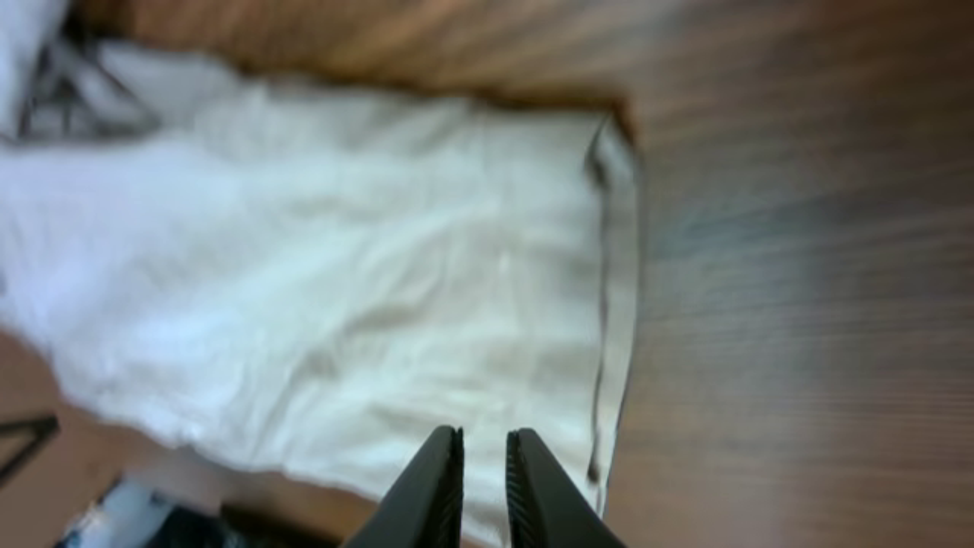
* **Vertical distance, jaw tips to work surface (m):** 0.072
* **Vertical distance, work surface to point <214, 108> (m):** 0.000
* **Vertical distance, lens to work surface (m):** 0.118
